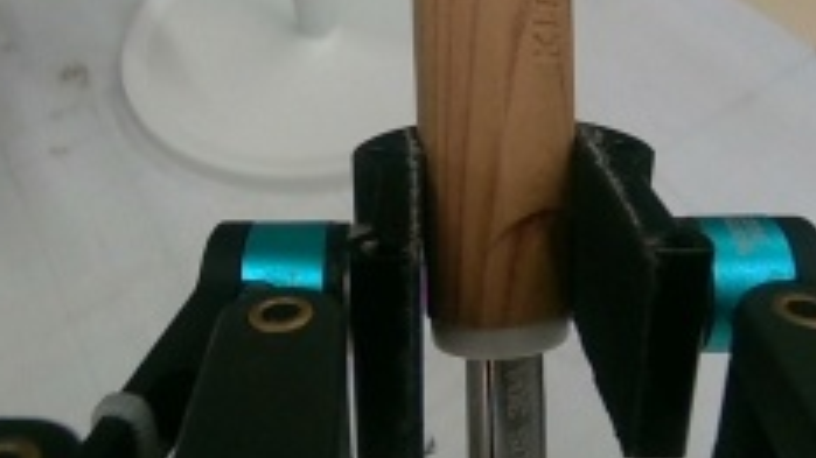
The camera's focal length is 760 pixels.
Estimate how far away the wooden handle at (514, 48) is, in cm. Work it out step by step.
True span ~ 2.1 cm
Opposite edges: (418, 52), (573, 47)
Span in pixels = sqrt((573 - 418)**2 + (52 - 47)**2) = 155 px
Distance = focal length * true span / span in pixels = 760 * 2.1 / 155 = 10.3 cm
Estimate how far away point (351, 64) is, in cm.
39.3
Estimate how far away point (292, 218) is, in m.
0.343
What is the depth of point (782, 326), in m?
0.067
